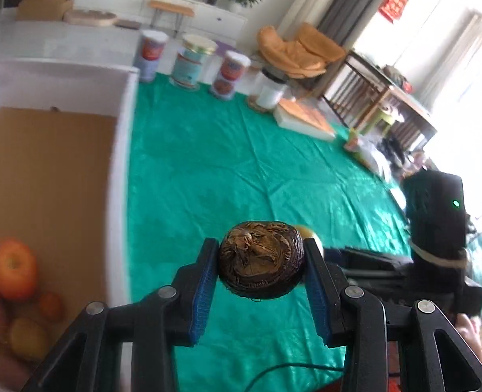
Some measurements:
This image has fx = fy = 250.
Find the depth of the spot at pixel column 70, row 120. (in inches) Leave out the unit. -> 13.8
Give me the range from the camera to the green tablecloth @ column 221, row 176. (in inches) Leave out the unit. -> 17.3
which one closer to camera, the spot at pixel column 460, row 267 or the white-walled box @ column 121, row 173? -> spot at pixel column 460, row 267
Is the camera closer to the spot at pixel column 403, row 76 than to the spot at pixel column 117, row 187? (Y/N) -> N
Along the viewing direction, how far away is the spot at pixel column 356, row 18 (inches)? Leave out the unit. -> 75.5
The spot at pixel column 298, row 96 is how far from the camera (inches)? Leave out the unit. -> 92.9
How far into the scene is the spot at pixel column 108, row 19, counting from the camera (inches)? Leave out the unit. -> 67.4
